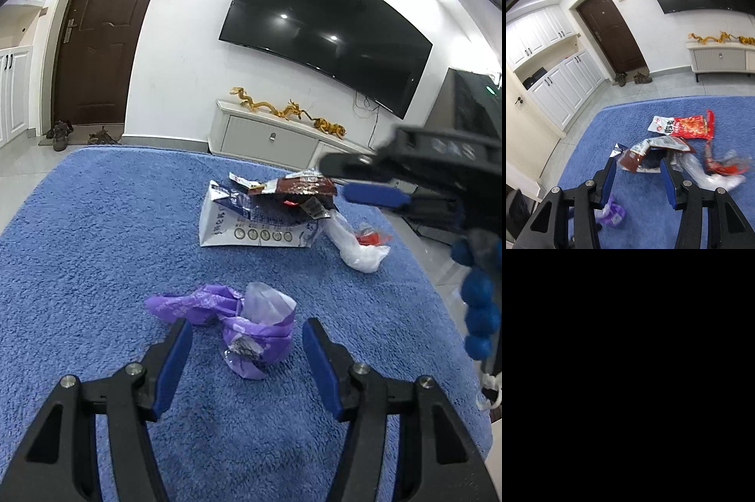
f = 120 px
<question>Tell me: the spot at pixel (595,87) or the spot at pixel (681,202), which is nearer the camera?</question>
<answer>the spot at pixel (681,202)</answer>
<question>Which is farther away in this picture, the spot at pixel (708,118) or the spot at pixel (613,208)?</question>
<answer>the spot at pixel (708,118)</answer>
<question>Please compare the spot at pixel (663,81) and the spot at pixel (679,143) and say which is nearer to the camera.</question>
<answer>the spot at pixel (679,143)</answer>
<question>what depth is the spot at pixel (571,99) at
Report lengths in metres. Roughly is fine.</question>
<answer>around 1.76 m</answer>
